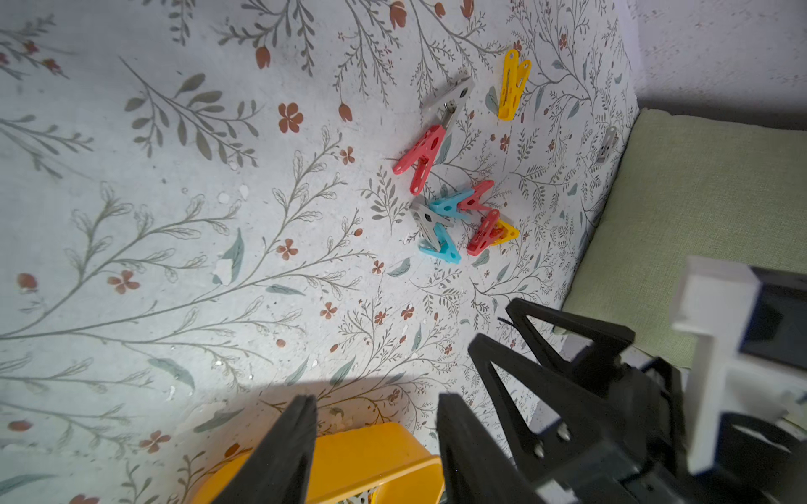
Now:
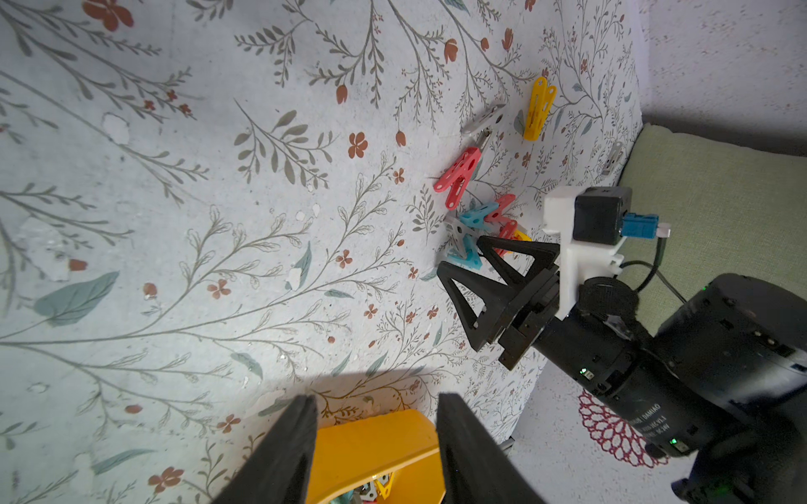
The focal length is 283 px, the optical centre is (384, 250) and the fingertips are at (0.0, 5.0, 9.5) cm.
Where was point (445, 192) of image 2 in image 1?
[408, 176]
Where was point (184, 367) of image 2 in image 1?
[86, 375]
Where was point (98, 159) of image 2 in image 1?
out of view
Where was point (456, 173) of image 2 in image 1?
[417, 153]
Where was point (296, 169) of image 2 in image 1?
[211, 142]
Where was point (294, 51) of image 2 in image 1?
[193, 3]
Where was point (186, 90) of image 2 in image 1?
[51, 43]
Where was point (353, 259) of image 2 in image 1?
[299, 250]
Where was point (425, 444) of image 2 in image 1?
[411, 459]
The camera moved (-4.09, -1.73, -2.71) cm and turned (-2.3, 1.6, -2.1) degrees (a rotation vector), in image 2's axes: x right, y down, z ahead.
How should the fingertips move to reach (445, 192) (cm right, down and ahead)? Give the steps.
Match in image 1: (408, 176)
Lens distortion: small
Without the rotation = (408, 176) rotated by (2.3, -1.6, 2.1) degrees = (403, 165)
Parallax in x = 403 − 445 = -42 px
Pixels from centre = 403 − 384 = 19 px
Depth = (focal length × move right − pixels from centre × move ahead) / parallax = (283 × (-4.09) − 19 × (-2.71)) / (-42) = (-1157.47 − (-51.49)) / (-42) = -1105.98 / (-42) = 26.3 cm
Right of the camera ≈ 5.8 cm
Down from the camera ≈ -5.0 cm
From the fingertips = (right, down, depth) − fingertips = (5.8, -5.0, 26.3) − (0.0, 5.0, 9.5) = (5.8, -10.0, 16.8) cm
Between the fingers? no
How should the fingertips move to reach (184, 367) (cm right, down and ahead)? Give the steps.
Match in image 1: (86, 375)
Lens distortion: small
Without the rotation = (86, 375) rotated by (2.3, -1.6, 2.1) degrees = (70, 354)
Parallax in x = 70 − 184 = -114 px
Pixels from centre = 70 − 384 = -314 px
Depth = (focal length × move right − pixels from centre × move ahead) / parallax = (283 × (-4.09) − (-314) × (-2.71)) / (-114) = (-1157.47 − 850.94) / (-114) = -2008.41 / (-114) = 17.6 cm
Right of the camera ≈ -12.4 cm
Down from the camera ≈ 6.9 cm
From the fingertips = (right, down, depth) − fingertips = (-12.4, 6.9, 17.6) − (0.0, 5.0, 9.5) = (-12.4, 1.9, 8.1) cm
Between the fingers? no
